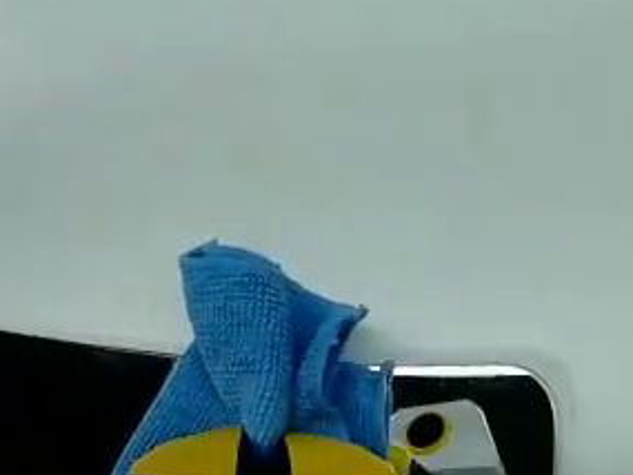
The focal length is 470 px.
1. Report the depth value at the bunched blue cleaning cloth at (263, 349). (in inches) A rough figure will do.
approx. 4 in
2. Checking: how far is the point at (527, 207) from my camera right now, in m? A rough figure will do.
approx. 0.15 m
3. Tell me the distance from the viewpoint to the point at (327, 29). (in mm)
approx. 202 mm
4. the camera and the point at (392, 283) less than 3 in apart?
no
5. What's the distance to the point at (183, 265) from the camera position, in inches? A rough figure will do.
approx. 5 in
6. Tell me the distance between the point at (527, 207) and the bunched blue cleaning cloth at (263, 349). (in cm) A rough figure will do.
approx. 10 cm
